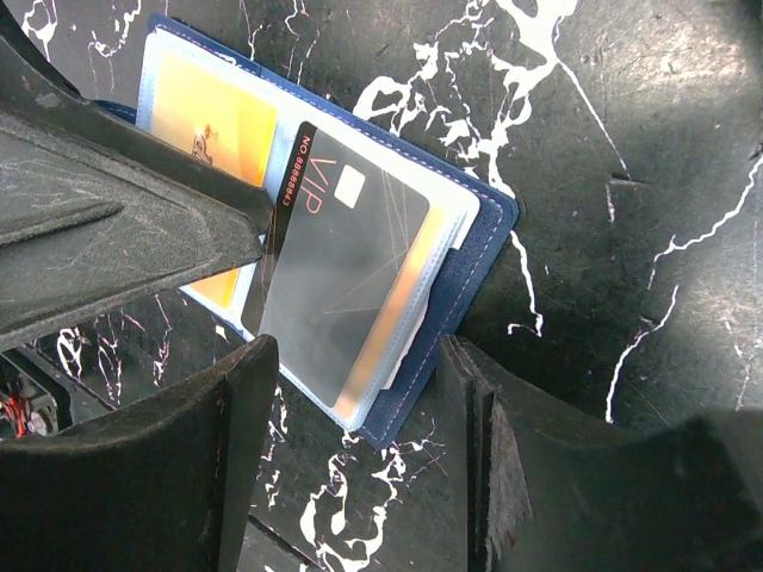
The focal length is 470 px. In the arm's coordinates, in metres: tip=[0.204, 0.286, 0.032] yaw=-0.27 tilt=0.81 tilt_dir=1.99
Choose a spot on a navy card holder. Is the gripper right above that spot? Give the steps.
Navy card holder: at (471, 255)
Where the gripper would land: (371, 335)
Offset right in the image ≈ 0.030 m
Offset up in the image ≈ 0.030 m
Image right, in the arm's axes = (cos(yaw), sin(yaw)) = (cos(-0.27), sin(-0.27)) = (0.964, -0.267)
Image up, in the arm's axes = (-sin(yaw), cos(yaw)) = (0.267, 0.964)
Move = offset right × image right + offset up × image up = 0.030 × (0.964, -0.267) + 0.030 × (0.267, 0.964) = (0.037, 0.021) m
Target = tip + move = (0.204, 0.286) + (0.037, 0.021) = (0.241, 0.307) m
Distance to move = √(0.037² + 0.021²) = 0.043 m
Lined up (within 0.02 m)? 0.043 ≥ 0.02, so no
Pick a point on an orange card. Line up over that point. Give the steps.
Orange card: at (221, 119)
Where the gripper would land: (371, 335)
Offset right in the image ≈ -0.064 m
Offset up in the image ≈ 0.069 m
Image right, in the arm's axes = (cos(yaw), sin(yaw)) = (cos(-0.27), sin(-0.27)) = (0.964, -0.267)
Image up, in the arm's axes = (-sin(yaw), cos(yaw)) = (0.267, 0.964)
Move = offset right × image right + offset up × image up = -0.064 × (0.964, -0.267) + 0.069 × (0.267, 0.964) = (-0.043, 0.084) m
Target = tip + move = (0.204, 0.286) + (-0.043, 0.084) = (0.161, 0.370) m
Distance to move = √((-0.043)² + 0.084²) = 0.094 m
Already lined up (within 0.02 m)? 0.094 ≥ 0.02, so no
